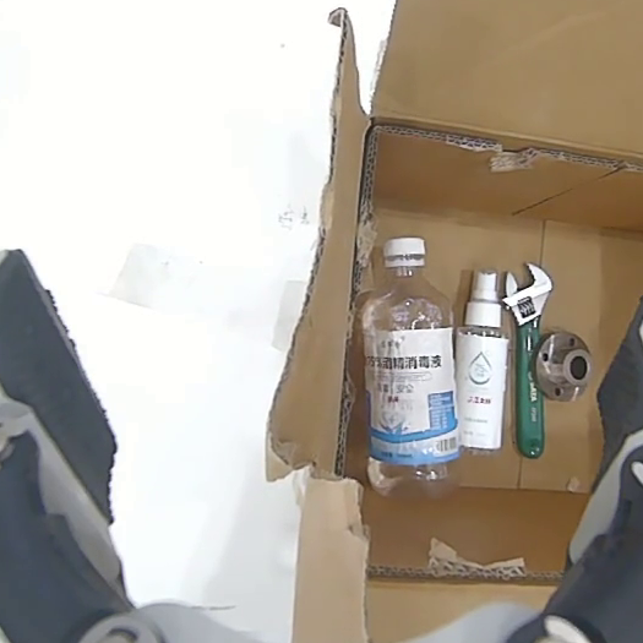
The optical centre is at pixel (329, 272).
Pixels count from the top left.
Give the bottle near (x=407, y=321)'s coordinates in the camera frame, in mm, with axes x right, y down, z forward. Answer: [45, 34, 404]
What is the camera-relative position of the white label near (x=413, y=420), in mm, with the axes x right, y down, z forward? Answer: [48, 99, 391]
